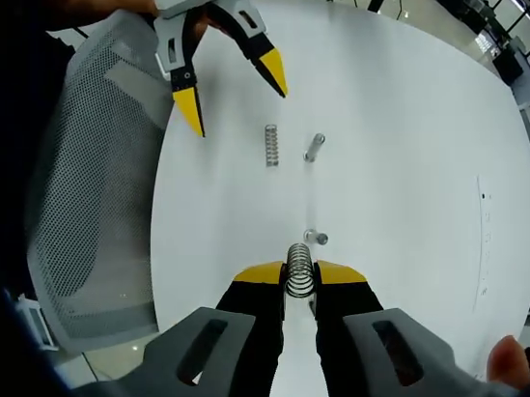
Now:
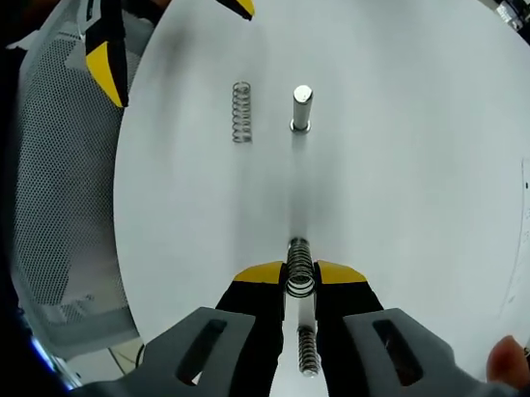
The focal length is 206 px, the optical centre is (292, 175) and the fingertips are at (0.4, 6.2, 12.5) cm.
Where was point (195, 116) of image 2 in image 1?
[236, 145]
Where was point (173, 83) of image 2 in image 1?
[212, 117]
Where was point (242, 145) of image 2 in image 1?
[271, 168]
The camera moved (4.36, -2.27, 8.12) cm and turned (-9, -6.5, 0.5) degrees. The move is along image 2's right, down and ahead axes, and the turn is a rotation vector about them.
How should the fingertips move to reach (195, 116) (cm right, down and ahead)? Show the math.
Same point in image 1: (236, 145)
Lens distortion: too large to triangulate
Depth ≈ 16.6 cm
Right of the camera ≈ -8.8 cm
Down from the camera ≈ -5.4 cm
Offset = (right, down, depth) - fingertips = (-8.8, -5.4, 16.6) - (0.4, 6.2, 12.5) = (-9.2, -11.6, 4.1) cm
Would closing now pinch that exact spot? no
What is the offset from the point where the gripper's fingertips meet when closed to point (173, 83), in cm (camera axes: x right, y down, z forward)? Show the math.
Same point in image 1: (212, 117)
Lens distortion: too large to triangulate
Depth ≈ 17.0 cm
Right of the camera ≈ -12.2 cm
Down from the camera ≈ -9.5 cm
Offset = (right, down, depth) - fingertips = (-12.2, -9.5, 17.0) - (0.4, 6.2, 12.5) = (-12.6, -15.7, 4.5) cm
Would closing now pinch that exact spot? no
